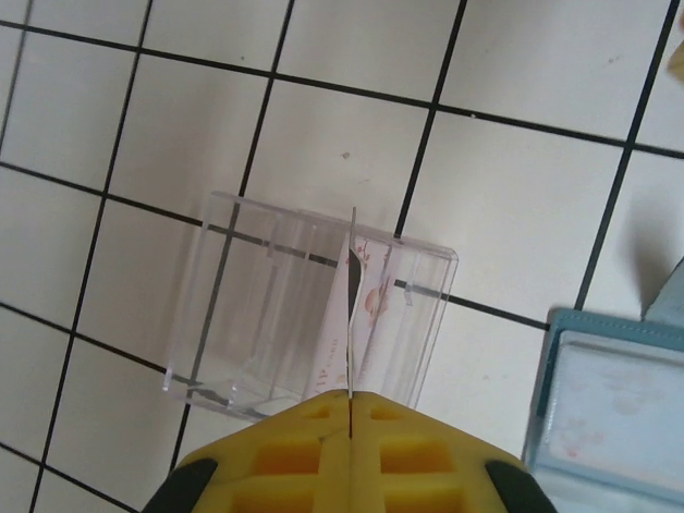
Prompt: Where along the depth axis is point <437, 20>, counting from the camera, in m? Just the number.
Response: 0.237

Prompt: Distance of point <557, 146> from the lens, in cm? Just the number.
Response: 22.2

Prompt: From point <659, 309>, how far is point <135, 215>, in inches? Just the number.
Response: 12.1

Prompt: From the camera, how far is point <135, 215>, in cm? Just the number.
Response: 28.6

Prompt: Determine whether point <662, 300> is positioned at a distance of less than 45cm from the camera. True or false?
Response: true

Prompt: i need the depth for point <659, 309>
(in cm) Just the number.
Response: 20.9

